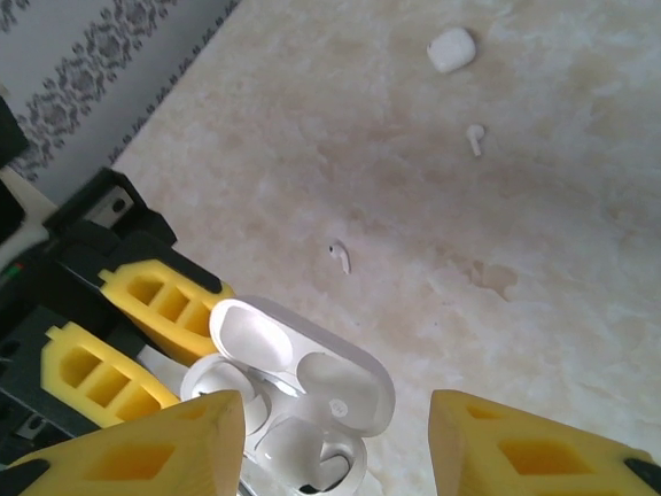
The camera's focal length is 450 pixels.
Question: Estimate the distance between the fingertips and the open case @ 312,380.
1. 1.5 inches 2. 0.7 inches 3. 1.0 inches 4. 0.5 inches
Answer: 1. 1.5 inches

